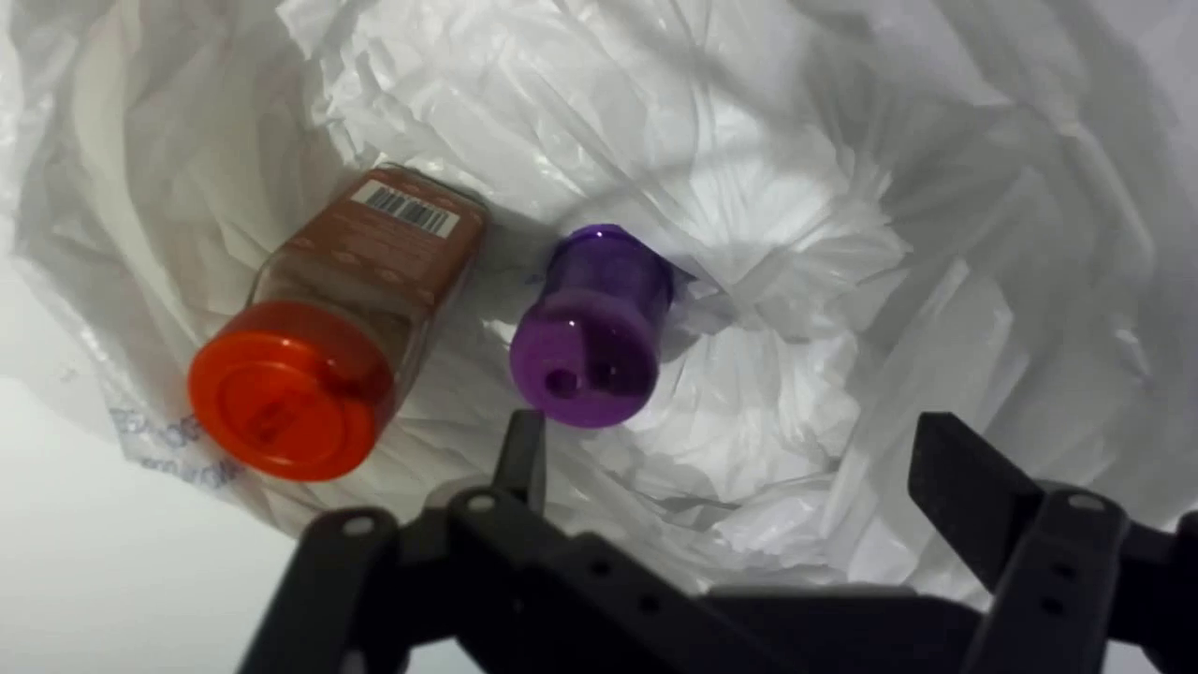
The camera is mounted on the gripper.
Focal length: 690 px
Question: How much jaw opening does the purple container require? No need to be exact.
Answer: 0.04 m

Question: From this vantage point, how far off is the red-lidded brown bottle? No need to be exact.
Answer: 0.15 m

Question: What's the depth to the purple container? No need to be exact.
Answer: 0.19 m

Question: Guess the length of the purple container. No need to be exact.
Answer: 0.07 m

